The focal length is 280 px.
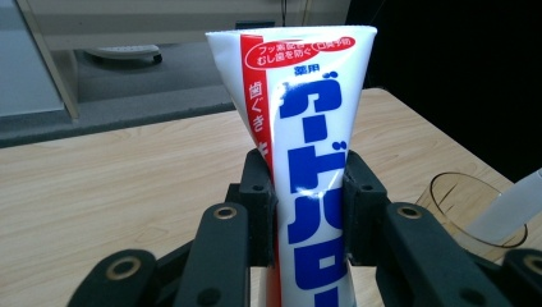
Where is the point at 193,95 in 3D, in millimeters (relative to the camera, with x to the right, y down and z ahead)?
(-431, -324, 1538)

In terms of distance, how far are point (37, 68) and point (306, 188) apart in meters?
1.396

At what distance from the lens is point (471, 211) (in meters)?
0.265

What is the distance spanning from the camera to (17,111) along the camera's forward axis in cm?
114.6

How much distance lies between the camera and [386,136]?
1.518 ft

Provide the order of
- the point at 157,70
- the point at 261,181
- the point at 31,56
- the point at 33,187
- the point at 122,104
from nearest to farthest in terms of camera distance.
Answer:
the point at 261,181 < the point at 33,187 < the point at 31,56 < the point at 122,104 < the point at 157,70

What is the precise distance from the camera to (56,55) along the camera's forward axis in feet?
3.835

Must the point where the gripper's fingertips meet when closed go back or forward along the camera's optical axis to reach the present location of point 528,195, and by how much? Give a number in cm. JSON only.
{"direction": "forward", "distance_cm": 8.6}

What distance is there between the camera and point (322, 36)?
0.081 m

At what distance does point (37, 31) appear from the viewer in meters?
1.010

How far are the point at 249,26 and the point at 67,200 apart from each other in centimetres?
126.9

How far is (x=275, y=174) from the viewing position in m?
0.085

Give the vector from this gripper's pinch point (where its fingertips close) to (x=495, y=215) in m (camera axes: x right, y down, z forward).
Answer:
(0.169, 0.042, 0.106)

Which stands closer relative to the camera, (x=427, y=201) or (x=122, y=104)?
(x=427, y=201)

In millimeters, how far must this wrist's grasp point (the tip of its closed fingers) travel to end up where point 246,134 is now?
313

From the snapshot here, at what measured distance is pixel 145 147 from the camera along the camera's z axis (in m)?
0.375

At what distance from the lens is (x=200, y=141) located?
39.7cm

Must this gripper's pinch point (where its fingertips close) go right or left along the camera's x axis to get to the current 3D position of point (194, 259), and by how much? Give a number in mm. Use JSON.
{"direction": "left", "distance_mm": 25}

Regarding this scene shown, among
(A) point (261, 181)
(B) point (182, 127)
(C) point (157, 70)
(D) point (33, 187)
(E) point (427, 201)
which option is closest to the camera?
(A) point (261, 181)

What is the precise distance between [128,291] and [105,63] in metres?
1.969

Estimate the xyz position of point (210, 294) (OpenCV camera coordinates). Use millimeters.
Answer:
(-11, 25, 49)

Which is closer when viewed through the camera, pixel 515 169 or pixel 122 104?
pixel 515 169

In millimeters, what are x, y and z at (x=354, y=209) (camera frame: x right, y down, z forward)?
(24, 16, 79)

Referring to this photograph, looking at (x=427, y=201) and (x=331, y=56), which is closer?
(x=331, y=56)

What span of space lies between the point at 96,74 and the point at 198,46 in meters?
0.718

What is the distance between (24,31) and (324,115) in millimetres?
1344

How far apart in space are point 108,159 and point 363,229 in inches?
14.15
